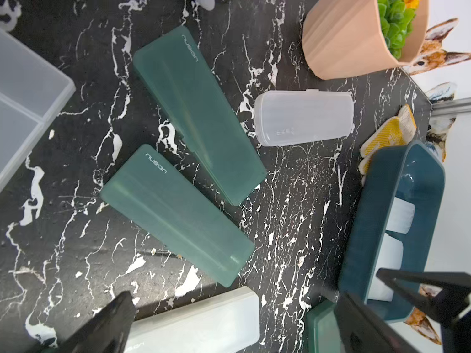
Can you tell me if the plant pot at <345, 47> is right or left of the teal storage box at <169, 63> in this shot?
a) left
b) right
b
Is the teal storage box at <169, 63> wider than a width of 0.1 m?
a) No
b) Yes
a
